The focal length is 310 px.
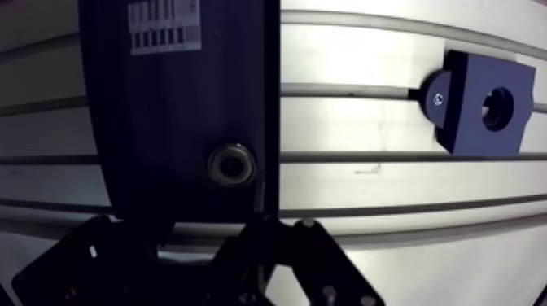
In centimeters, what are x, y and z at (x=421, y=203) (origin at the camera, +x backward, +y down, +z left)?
(-24.6, 3.6, -13.1)

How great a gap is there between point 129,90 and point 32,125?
0.370 feet

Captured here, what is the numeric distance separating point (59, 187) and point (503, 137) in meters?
0.38

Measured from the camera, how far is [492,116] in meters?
0.20

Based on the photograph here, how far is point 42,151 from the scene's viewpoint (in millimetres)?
225

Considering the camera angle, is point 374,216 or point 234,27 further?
point 374,216

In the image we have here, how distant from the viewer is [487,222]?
26.0cm

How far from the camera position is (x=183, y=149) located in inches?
8.58

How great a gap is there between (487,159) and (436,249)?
0.10 metres

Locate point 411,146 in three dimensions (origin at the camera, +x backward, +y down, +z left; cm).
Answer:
(-22.4, -1.1, -10.9)

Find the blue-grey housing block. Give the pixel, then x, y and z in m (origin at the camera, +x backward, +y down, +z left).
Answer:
(482, 103), at (-0.184, -0.041, -0.152)

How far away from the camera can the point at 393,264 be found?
0.26 metres

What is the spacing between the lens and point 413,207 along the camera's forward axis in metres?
0.25

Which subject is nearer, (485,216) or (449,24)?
(449,24)

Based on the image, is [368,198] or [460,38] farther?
[368,198]

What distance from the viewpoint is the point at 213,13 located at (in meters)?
0.18

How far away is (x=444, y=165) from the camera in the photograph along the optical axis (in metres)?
0.23

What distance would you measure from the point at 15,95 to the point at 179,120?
16.3 centimetres
